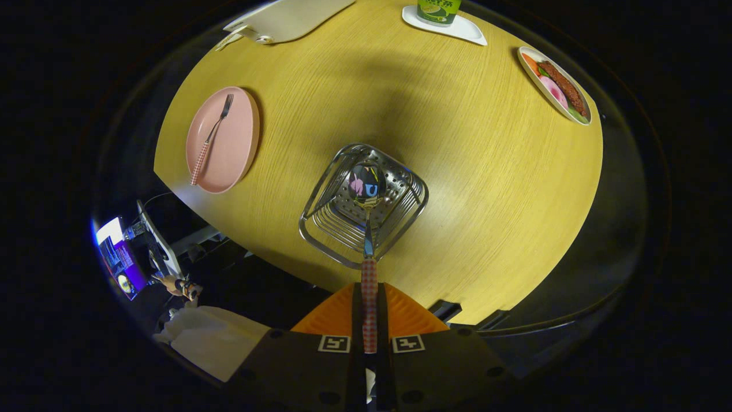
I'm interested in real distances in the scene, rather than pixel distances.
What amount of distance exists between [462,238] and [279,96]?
1.167 feet

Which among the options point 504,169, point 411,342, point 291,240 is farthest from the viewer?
point 291,240

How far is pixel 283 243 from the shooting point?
287 mm

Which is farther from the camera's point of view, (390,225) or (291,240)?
(291,240)

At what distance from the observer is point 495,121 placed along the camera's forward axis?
0.182 m

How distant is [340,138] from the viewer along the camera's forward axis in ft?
0.730

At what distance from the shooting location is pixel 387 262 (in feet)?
0.881

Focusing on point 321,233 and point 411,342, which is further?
point 321,233

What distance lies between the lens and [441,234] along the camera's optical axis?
242mm

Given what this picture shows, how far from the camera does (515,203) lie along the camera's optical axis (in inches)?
8.27

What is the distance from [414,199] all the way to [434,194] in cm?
2.8

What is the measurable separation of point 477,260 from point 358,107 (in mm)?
302

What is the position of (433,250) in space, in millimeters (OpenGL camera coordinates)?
(97, -72, -251)

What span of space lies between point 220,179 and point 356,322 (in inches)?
13.48

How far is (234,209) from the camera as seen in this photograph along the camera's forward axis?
0.284 meters

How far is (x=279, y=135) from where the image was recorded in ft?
0.759

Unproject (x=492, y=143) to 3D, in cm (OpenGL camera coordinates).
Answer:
(16.2, 9.5, -19.3)

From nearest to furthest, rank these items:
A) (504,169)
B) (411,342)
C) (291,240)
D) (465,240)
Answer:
(411,342), (504,169), (465,240), (291,240)

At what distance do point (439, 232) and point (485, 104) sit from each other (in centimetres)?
21.3

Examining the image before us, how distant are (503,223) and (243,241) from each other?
0.446 metres

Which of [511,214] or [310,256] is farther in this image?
[310,256]

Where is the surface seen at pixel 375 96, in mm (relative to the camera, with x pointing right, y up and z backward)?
(11, 156, -199)

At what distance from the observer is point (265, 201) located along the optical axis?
267mm
